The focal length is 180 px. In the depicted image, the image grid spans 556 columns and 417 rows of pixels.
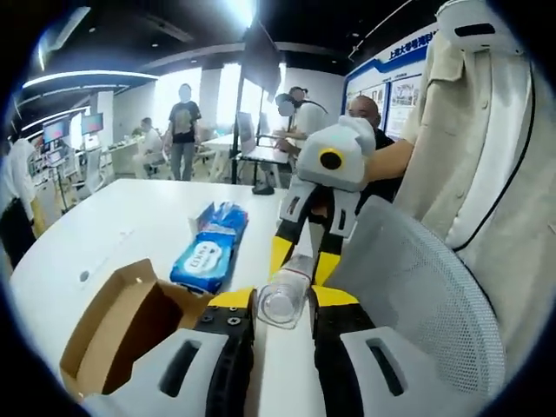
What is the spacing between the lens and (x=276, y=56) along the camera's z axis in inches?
37.03

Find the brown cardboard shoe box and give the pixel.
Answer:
(122, 321)

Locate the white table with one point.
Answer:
(129, 208)

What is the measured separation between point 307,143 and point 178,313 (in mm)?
348

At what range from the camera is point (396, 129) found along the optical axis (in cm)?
186.8

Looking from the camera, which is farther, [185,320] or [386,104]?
[386,104]

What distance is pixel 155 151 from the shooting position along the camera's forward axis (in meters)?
2.406

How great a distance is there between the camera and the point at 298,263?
0.550ft

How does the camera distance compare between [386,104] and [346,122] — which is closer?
[346,122]

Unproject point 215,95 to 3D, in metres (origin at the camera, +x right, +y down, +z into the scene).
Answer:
(-1.853, -2.964, 4.013)

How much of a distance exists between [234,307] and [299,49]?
14.835 ft

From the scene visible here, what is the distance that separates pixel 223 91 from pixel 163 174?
2.774m

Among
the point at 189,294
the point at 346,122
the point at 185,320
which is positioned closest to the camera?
the point at 346,122

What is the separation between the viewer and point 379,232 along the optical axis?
0.309m

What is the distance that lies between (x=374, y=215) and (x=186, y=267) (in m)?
0.398

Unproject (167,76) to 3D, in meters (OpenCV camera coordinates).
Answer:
(-3.374, -3.769, 3.445)

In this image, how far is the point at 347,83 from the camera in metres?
3.563

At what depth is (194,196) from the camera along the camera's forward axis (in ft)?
2.301

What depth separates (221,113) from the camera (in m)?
4.231

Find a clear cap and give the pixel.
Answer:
[281, 303]
